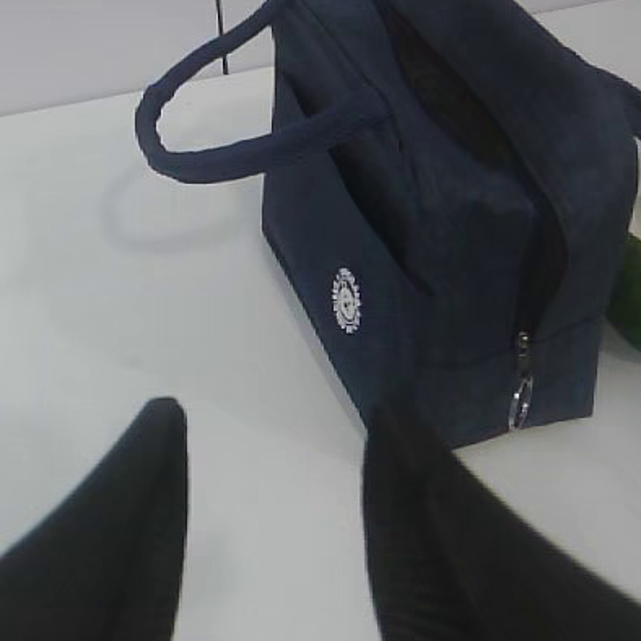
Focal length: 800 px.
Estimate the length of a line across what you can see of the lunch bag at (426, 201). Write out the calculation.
Actual span ≈ 21.1 cm
Endpoints: (304, 305), (589, 65)
Span in the image = √((589 − 304)² + (305 − 65)²) = 373 px
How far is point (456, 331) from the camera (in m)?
0.362
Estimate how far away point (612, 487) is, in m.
0.419
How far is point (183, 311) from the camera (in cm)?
52.0
